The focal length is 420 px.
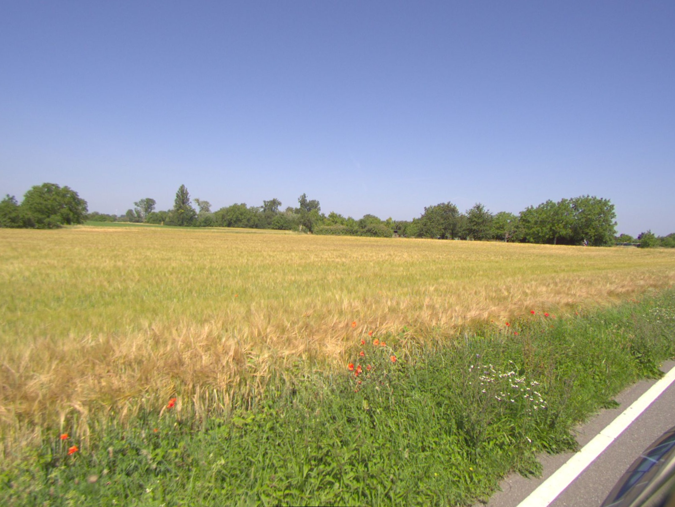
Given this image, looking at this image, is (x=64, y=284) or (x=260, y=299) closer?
(x=260, y=299)

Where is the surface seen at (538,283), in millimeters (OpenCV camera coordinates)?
(6137, 878, 13143)

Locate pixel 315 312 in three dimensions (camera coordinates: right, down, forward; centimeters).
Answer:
(-38, 94, 702)

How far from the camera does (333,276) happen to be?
44.9ft

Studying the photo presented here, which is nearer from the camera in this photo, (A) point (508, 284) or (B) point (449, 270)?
(A) point (508, 284)

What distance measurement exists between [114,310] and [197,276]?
551cm

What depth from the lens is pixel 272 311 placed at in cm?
716

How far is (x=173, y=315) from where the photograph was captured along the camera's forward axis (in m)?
6.46

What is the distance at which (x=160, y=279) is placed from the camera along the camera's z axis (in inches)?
431

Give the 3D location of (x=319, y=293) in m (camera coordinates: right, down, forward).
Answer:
(-0.41, 0.89, 9.80)

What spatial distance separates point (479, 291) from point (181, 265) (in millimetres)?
9666

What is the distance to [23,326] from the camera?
19.0 ft

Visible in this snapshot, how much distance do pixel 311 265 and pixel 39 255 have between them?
429 inches

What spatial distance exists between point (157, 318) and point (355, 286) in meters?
5.94

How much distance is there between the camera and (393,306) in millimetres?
7885

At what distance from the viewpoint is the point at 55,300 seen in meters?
7.92

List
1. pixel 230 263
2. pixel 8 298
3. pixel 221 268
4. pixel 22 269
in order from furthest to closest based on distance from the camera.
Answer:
pixel 230 263, pixel 221 268, pixel 22 269, pixel 8 298

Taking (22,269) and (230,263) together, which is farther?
(230,263)

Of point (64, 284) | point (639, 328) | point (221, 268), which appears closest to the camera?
point (639, 328)

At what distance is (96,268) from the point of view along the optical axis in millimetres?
12679

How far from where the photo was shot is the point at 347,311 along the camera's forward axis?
6.85 m

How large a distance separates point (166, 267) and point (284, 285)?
4.92m

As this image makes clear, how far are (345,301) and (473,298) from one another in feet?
10.1
